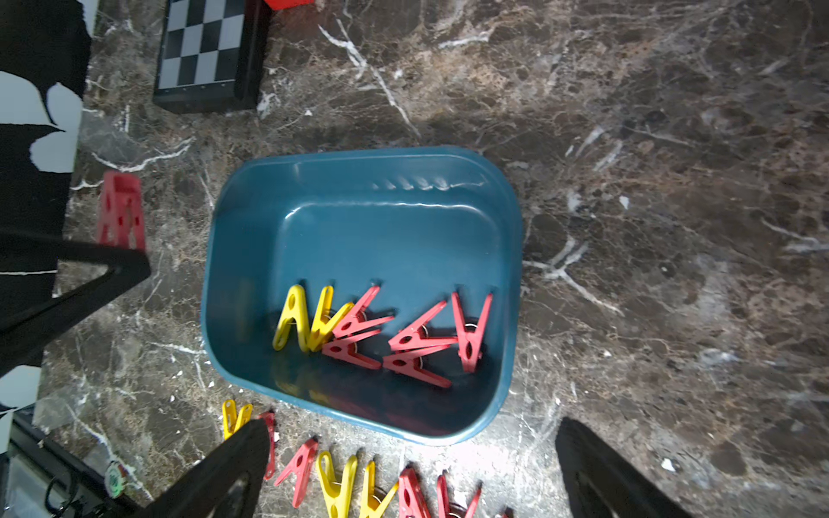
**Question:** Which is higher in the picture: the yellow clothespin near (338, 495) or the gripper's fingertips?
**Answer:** The gripper's fingertips are higher in the picture.

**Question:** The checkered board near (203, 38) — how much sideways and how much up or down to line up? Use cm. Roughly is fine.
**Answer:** 23 centimeters left and 15 centimeters up to line up with the checkered board near (203, 38).

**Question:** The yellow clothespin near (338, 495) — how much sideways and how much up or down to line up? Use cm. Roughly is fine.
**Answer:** 6 centimeters left and 19 centimeters down to line up with the yellow clothespin near (338, 495).

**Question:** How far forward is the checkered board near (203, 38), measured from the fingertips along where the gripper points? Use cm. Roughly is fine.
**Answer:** 33 centimeters along the approach axis.

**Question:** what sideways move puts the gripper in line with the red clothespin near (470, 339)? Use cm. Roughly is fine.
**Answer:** My estimate is 4 centimeters right.

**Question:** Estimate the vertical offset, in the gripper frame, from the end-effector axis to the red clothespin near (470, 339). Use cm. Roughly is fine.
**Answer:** In the gripper's own frame, the vertical correction needed to align with the red clothespin near (470, 339) is 5 centimeters down.

